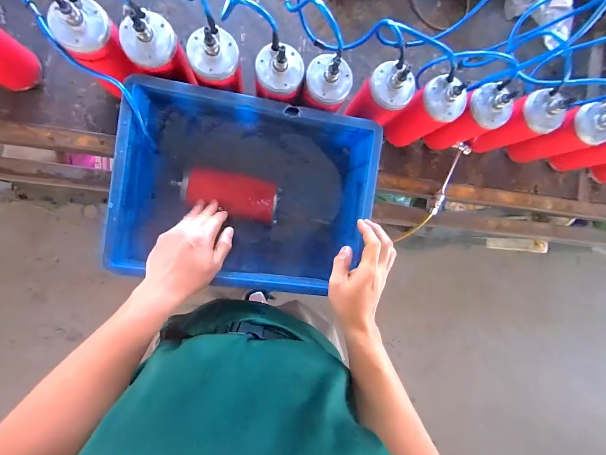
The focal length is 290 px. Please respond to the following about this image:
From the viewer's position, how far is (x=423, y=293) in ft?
6.797

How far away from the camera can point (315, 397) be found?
0.303m

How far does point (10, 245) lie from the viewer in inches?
47.87

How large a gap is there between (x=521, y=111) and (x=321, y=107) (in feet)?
1.185

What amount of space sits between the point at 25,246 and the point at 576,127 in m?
1.815

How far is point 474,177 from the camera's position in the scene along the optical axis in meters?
0.681

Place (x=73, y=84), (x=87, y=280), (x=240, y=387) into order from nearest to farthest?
1. (x=240, y=387)
2. (x=73, y=84)
3. (x=87, y=280)

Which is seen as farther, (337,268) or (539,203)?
(539,203)

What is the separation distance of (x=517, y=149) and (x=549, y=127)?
0.486 ft

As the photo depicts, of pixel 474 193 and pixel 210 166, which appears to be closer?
pixel 210 166

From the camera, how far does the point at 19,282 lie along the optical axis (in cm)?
122.0

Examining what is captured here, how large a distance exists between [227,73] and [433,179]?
18.81 inches

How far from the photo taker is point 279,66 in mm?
434

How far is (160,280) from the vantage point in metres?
0.398

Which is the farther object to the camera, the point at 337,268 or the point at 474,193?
the point at 474,193

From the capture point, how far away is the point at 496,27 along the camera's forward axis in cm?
68.3

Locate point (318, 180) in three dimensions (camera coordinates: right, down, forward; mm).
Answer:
(29, -88, 555)

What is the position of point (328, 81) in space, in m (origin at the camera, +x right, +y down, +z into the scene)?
(0.039, -0.223, 0.449)

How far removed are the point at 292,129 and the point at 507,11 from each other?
0.615 meters

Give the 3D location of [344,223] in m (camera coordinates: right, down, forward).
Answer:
(0.077, -0.008, 0.541)

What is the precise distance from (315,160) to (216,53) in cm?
22.6

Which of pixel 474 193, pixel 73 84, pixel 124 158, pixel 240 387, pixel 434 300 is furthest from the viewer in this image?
pixel 434 300

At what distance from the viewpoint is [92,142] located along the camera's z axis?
1.817 ft
